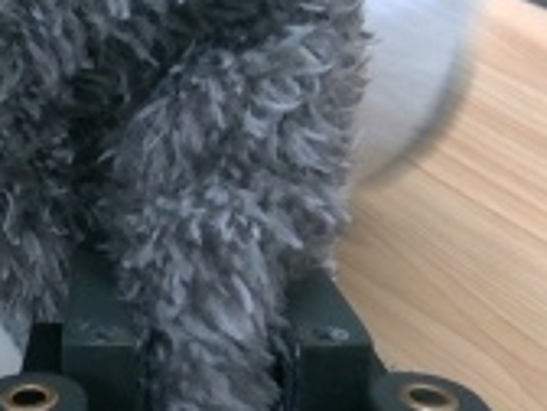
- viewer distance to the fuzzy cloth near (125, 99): 8.6 cm
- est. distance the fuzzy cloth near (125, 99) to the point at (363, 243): 22.4 cm
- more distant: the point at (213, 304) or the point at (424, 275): the point at (424, 275)
